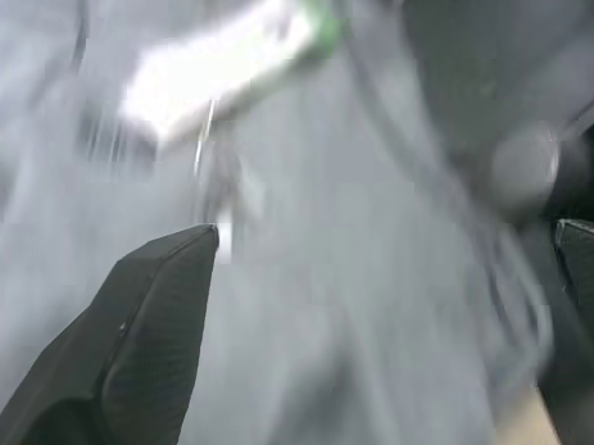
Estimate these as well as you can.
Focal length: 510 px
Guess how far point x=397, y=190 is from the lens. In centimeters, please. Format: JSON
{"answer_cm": 24.1}
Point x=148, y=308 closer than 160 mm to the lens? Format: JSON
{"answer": true}
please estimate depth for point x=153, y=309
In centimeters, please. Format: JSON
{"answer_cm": 7.3}
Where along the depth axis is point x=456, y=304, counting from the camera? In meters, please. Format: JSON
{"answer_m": 0.220}
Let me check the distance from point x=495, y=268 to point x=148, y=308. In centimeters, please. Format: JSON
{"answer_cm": 20.0}
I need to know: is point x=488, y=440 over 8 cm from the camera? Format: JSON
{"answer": true}
